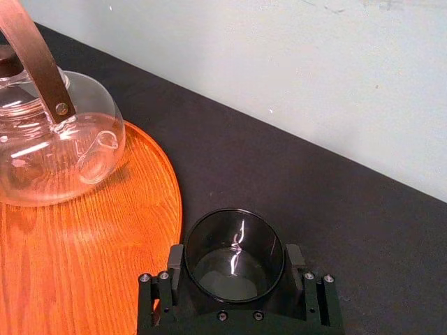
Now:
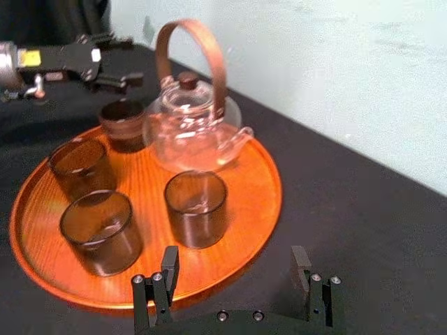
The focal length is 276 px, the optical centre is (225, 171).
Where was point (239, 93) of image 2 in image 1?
[137, 66]
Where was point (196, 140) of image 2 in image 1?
[41, 156]
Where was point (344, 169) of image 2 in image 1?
[269, 157]
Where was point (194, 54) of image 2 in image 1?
[71, 18]
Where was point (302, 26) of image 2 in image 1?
out of view
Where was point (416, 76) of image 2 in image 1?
[342, 24]
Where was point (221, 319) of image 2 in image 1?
on the gripper
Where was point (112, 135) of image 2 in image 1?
out of view
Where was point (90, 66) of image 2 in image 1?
out of view
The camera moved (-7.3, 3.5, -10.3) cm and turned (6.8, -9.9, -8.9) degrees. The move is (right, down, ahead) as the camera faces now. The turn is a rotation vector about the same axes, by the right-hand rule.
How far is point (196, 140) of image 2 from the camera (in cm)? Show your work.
Same point in image 1: (41, 156)
Lens distortion: small
Corrected for the turn = (41, 156) rotated by (-6.8, 9.9, 8.9) degrees = (105, 166)
Parallax in x = 105 - 196 = -91 px
Pixels from centre = 105 - 225 = -120 px
Depth = (focal length · move right - pixels from centre · move ahead) / parallax = (276 · (-7.3) - (-120) · (-10.3)) / (-91) = (-2014.8 - 1236) / (-91) = -3250.8 / (-91) = 35.7 cm
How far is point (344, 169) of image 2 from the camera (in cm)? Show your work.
Same point in image 1: (269, 157)
Lens distortion: small
Corrected for the turn = (269, 157) rotated by (-6.8, 9.9, 8.9) degrees = (319, 201)
Parallax in y = 201 - 169 = 32 px
Pixels from centre = 201 - 171 = 30 px
Depth = (focal length · move down - pixels from centre · move ahead) / parallax = (276 · 3.5 - 30 · (-10.3)) / 32 = (966 - (-309)) / 32 = 1275 / 32 = 39.8 cm
